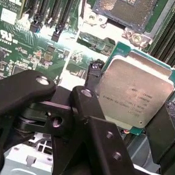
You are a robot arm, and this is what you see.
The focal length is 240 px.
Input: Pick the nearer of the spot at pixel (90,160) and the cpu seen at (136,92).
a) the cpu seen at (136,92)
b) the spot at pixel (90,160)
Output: b)
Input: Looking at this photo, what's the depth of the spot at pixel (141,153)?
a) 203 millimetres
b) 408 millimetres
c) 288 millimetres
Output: c)
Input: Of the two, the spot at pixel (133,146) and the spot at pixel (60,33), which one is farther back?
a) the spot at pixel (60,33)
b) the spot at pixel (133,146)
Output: b)
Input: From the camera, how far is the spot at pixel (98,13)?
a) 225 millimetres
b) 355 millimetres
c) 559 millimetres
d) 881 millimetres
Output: a)
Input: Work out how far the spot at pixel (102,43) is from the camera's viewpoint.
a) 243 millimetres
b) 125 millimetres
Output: a)
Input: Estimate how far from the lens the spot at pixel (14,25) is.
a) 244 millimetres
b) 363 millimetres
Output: a)
